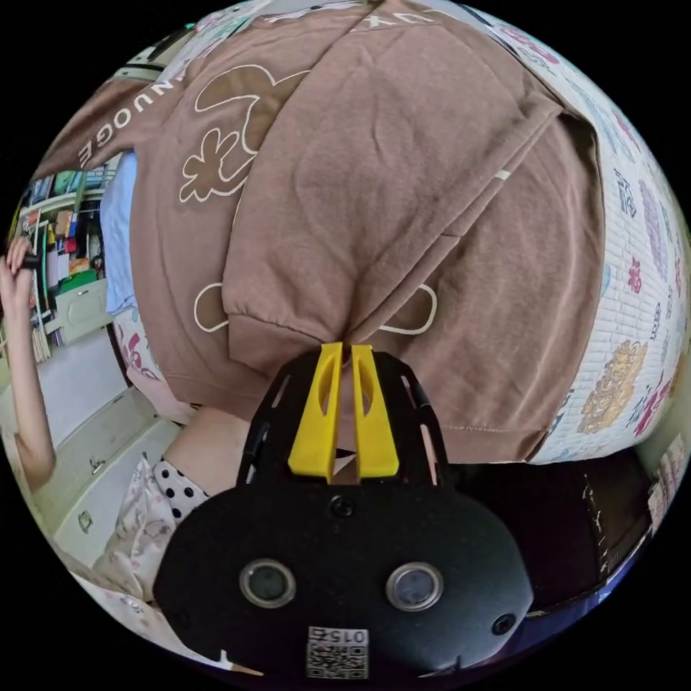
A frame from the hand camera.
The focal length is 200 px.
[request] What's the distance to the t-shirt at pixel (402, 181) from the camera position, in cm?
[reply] 15.3 centimeters.
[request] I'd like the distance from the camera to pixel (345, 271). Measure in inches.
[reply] 8.3 inches.
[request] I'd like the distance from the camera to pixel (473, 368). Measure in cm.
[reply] 22.2 centimeters.
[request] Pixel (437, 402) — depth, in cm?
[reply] 25.2 centimeters.
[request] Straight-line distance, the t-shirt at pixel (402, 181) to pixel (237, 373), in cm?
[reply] 35.0 centimeters.
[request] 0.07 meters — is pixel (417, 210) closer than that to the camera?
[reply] No.
